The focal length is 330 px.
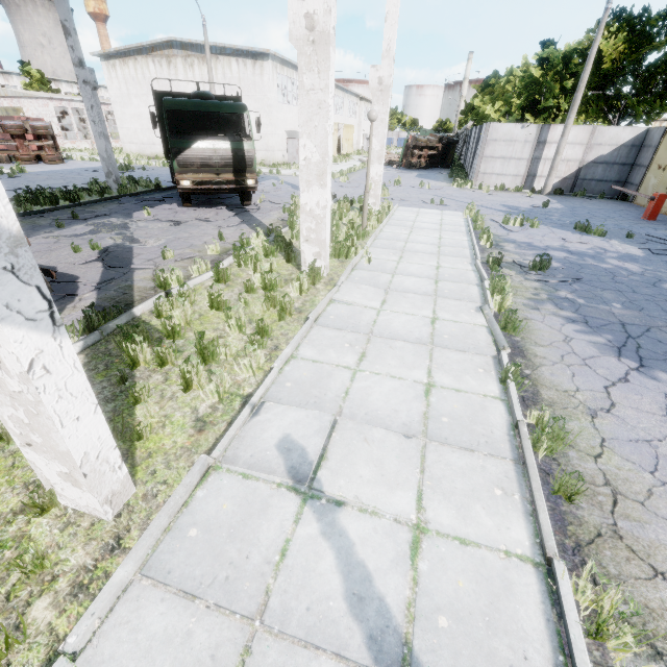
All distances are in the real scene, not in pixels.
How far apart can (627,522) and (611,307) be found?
17.7ft

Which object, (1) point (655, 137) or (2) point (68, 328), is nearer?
(2) point (68, 328)

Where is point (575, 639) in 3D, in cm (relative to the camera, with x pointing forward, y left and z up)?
(214, -156, -196)

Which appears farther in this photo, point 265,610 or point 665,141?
point 665,141

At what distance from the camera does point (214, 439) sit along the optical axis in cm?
359

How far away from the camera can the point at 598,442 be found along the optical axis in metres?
3.74

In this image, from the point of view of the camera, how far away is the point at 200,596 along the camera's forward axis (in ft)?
7.82

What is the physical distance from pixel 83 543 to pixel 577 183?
27431 millimetres

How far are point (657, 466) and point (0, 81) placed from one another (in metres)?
91.5

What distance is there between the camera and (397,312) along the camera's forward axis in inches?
249

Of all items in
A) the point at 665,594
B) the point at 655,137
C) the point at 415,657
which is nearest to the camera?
the point at 415,657

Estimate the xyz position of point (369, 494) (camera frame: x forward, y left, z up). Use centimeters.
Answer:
(307, -33, -148)

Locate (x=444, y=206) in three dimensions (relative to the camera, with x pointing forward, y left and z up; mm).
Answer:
(16016, -5330, 6081)

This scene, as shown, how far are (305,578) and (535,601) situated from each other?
5.51 feet

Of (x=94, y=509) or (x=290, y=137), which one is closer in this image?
(x=94, y=509)

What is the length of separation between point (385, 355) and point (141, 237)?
8791 mm

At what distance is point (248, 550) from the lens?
104 inches

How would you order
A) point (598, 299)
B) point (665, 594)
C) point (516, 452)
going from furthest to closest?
point (598, 299) > point (516, 452) > point (665, 594)

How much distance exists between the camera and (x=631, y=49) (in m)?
17.4

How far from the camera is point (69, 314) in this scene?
19.1 ft

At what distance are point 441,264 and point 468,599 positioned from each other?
25.0 ft

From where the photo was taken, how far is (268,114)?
2802cm

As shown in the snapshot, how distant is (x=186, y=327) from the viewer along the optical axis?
5.17m
